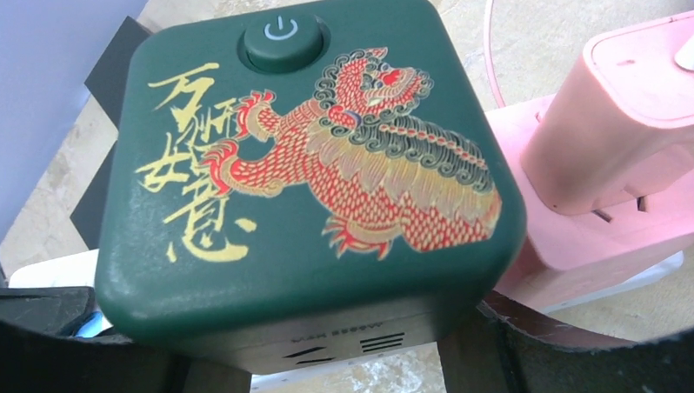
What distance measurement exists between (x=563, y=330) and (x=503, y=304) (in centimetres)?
1.9

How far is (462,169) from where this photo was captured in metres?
0.061

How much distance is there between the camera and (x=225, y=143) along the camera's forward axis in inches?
2.57

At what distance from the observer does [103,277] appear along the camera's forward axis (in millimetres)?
57

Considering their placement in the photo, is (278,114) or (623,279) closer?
(278,114)

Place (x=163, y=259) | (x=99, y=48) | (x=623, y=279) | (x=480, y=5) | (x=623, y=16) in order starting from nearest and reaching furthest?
(x=163, y=259)
(x=623, y=279)
(x=623, y=16)
(x=480, y=5)
(x=99, y=48)

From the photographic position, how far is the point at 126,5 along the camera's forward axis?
1.632ft

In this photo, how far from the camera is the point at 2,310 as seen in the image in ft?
0.522

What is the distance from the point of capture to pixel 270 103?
68 mm

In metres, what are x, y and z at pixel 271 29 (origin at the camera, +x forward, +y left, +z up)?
(0.073, 0.014, 0.032)

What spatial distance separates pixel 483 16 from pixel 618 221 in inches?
7.78

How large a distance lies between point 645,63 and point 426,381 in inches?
7.79

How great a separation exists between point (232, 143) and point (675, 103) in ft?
0.322

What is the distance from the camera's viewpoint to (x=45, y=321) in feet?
0.518

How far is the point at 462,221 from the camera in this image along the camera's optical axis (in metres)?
0.057

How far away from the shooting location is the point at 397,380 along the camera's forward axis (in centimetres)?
23.1

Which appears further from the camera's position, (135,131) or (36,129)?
(36,129)

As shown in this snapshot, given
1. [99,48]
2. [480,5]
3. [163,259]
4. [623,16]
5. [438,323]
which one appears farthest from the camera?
[99,48]

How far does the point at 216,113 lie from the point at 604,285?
171 millimetres

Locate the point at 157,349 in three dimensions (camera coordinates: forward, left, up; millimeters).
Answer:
(60, 30, -25)

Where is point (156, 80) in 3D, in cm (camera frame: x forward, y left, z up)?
(7.3, 3.7, 2.2)

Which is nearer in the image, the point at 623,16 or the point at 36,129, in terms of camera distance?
the point at 623,16

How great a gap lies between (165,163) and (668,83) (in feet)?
0.362
